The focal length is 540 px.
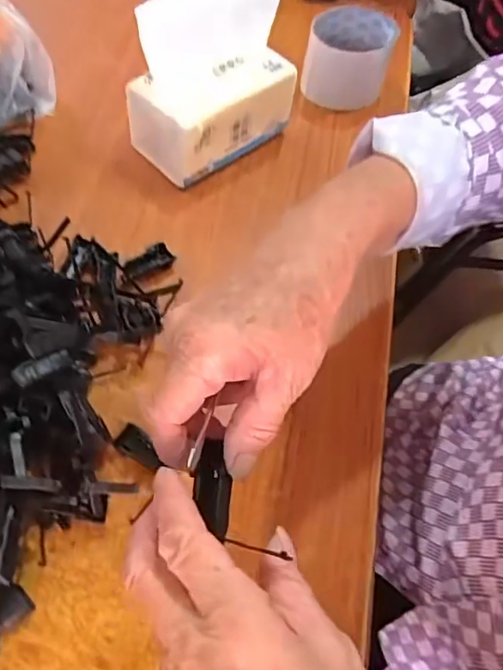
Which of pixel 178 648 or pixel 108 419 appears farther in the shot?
pixel 108 419

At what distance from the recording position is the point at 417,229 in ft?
1.035

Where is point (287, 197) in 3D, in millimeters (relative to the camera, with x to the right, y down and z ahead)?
(28, -128, 528)

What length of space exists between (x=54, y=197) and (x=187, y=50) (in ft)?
0.567

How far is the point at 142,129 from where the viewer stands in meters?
0.506

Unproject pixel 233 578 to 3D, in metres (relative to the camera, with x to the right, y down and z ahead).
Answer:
(-0.008, 0.091, 0.196)

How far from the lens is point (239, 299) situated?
0.248 metres

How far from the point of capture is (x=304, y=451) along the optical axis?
0.387 metres

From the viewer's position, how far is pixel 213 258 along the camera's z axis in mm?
467

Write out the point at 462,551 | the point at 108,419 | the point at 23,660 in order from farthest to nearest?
the point at 108,419 > the point at 462,551 > the point at 23,660

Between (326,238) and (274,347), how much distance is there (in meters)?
0.060

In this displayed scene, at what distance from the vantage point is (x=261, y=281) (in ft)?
0.827

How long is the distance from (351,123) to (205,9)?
0.192 metres

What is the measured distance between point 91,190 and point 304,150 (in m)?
0.217

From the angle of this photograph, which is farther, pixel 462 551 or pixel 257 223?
pixel 257 223

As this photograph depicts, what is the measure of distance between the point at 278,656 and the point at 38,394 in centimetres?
22.5

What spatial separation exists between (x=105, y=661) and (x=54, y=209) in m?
0.371

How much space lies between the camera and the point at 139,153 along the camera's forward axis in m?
0.528

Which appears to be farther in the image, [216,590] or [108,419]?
[108,419]

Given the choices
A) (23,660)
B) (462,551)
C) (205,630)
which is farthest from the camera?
(462,551)

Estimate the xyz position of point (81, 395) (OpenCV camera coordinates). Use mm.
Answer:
(-117, 41, 348)

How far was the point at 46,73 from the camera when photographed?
1.777 ft

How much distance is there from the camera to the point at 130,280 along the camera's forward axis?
0.432 m
